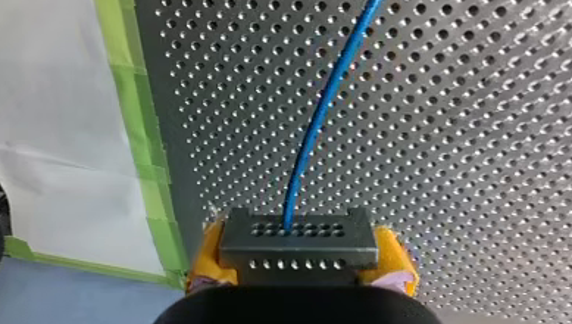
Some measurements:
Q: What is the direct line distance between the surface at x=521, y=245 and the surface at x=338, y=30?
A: Around 30.5 cm
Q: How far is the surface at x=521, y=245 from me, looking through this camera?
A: Around 47.5 cm
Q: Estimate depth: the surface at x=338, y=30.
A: Around 38.4 cm
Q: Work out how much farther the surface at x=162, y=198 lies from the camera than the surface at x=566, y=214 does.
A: Around 12.6 cm
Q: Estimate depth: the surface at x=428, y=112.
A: Around 40.9 cm
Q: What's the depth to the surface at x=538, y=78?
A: Around 36.8 cm
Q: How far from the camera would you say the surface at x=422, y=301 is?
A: Around 56.7 cm
